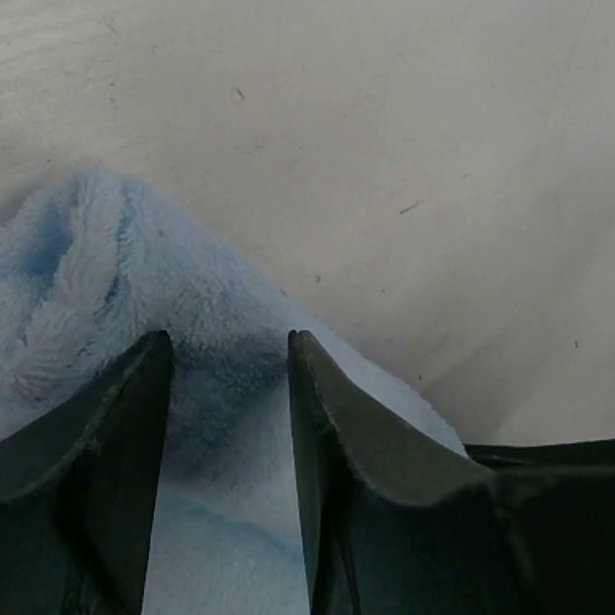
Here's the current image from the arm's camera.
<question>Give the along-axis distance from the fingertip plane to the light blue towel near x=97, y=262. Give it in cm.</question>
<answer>1.1 centimetres</answer>
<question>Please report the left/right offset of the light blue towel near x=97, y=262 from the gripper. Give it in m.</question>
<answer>0.030 metres left</answer>
